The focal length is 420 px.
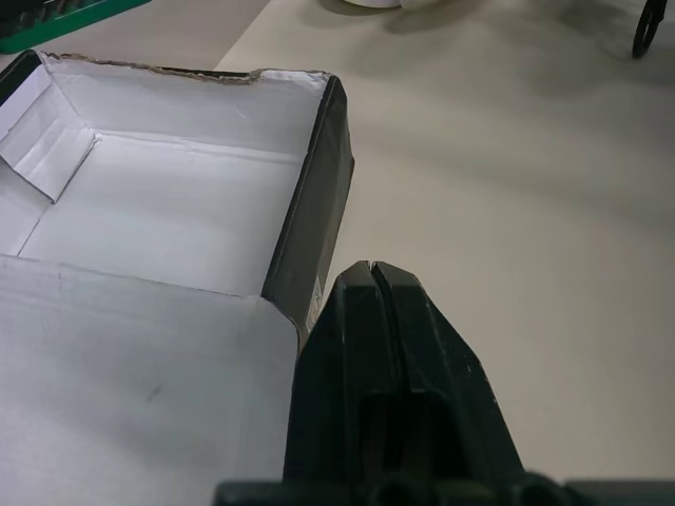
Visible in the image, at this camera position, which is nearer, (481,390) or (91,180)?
(481,390)

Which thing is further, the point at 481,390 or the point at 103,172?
the point at 103,172

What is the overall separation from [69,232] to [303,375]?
0.693 ft

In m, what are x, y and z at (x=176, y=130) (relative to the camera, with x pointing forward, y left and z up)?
(0.239, 0.093, 0.072)

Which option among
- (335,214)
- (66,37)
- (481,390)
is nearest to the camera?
(481,390)

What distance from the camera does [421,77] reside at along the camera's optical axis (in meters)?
0.280

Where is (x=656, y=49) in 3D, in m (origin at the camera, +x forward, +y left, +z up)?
(0.287, -0.223, 0.144)

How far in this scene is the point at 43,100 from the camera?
0.714ft

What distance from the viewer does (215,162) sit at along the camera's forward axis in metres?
0.240

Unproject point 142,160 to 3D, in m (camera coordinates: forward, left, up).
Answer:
(0.243, 0.114, 0.055)

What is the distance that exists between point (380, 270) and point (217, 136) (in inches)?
7.41

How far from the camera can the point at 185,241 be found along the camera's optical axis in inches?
8.50

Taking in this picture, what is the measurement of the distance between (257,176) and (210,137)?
36mm

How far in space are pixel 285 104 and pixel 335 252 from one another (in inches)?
3.01

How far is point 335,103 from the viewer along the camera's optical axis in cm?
18.3

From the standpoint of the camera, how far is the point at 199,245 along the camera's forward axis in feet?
0.704

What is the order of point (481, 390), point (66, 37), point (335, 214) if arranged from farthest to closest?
point (66, 37), point (335, 214), point (481, 390)

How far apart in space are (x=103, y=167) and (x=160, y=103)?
0.182 ft

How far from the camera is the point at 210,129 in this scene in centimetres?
23.2

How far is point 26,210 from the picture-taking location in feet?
0.729

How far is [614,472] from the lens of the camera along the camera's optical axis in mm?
161

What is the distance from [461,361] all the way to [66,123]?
26.1 cm

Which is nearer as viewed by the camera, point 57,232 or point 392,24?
point 57,232
